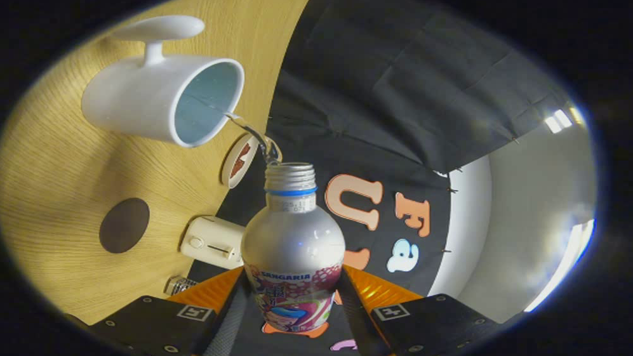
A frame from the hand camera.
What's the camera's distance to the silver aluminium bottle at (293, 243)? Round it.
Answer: About 0.10 m
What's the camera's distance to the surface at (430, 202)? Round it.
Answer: About 1.10 m
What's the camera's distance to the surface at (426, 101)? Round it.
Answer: About 0.74 m
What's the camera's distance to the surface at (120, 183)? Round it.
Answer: About 0.14 m
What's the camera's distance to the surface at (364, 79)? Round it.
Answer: About 0.72 m
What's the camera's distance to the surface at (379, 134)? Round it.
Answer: About 1.00 m
